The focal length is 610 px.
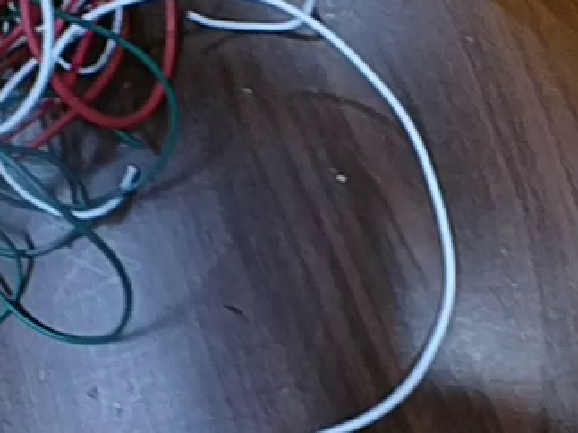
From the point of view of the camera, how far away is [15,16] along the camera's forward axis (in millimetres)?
158

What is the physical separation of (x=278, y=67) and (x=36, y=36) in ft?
0.222

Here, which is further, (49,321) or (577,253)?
(49,321)

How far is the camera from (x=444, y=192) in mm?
152

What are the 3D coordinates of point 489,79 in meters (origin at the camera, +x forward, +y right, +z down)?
(0.154, 0.054, -0.037)

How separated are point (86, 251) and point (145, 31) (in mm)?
67

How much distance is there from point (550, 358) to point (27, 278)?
14.7cm

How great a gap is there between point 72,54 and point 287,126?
6.5 centimetres

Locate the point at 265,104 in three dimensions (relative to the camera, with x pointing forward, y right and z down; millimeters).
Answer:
(163, -6, -30)

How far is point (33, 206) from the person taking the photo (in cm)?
17.0

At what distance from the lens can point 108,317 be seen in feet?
0.530

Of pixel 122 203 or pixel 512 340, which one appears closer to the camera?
pixel 512 340

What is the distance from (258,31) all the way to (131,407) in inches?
4.35

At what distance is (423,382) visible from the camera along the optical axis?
0.145 meters

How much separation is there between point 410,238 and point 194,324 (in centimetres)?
6.0

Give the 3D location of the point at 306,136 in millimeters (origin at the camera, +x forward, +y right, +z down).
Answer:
(160, 5, -21)

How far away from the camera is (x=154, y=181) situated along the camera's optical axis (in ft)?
0.541

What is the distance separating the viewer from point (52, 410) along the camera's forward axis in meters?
0.160

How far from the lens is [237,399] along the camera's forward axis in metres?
0.152

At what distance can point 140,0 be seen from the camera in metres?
0.162
